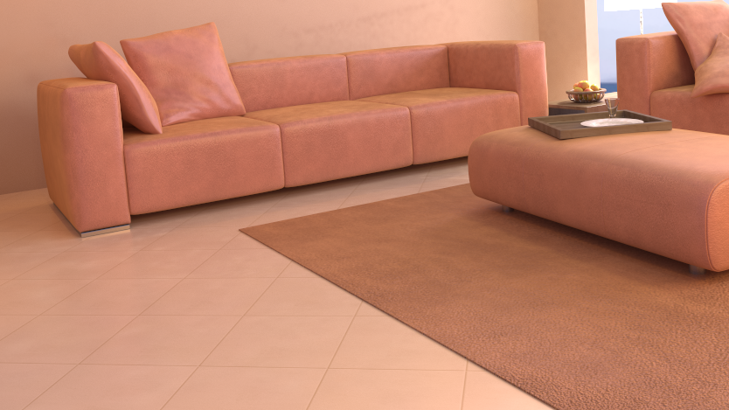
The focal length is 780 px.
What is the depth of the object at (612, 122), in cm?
309.7
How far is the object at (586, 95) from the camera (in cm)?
470.4
